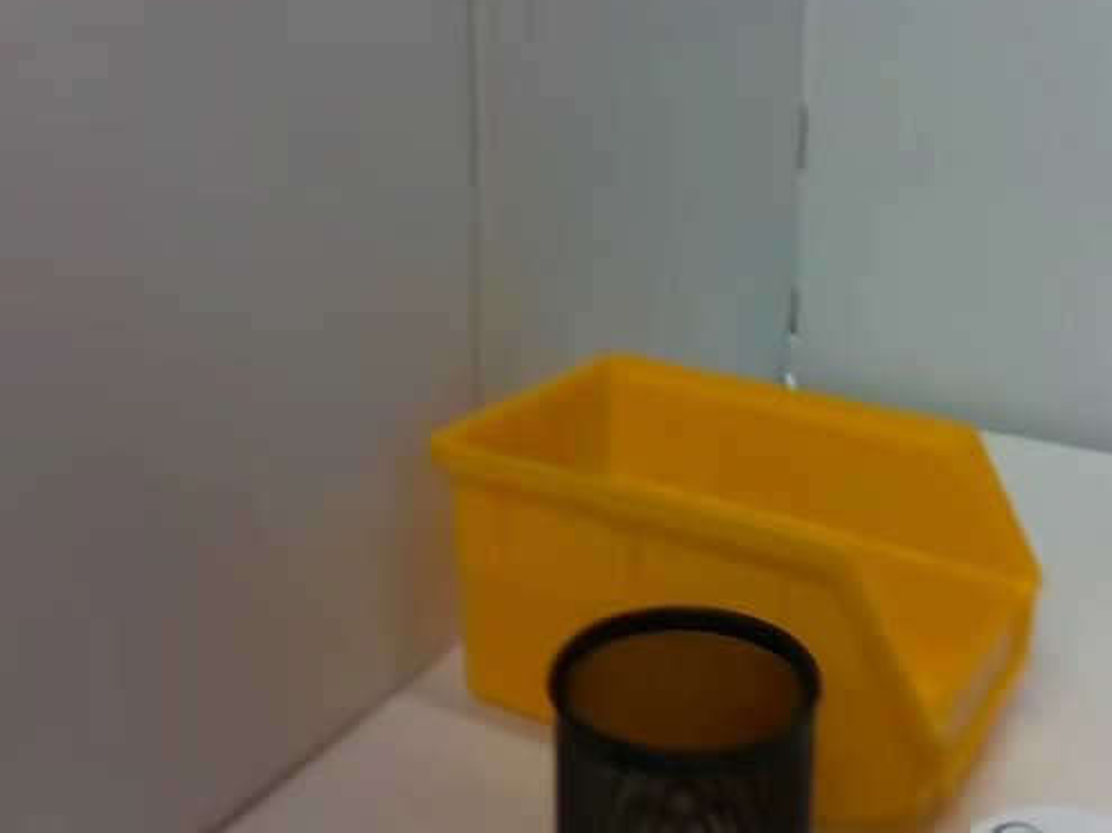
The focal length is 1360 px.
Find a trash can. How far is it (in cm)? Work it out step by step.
Pixel: (686, 777)
Opposite edges: (558, 720), (812, 720)
Apparent size = 812 - 558 = 254 px
Actual size ≈ 7.2 cm
Depth = focal length · actual size / apparent size = 1360 · 7.2 / 254 = 38.6 cm
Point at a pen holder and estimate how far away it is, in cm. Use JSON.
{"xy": [686, 721], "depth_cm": 45.9}
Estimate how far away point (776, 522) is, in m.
0.623
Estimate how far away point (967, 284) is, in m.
0.926
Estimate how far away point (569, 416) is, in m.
0.624
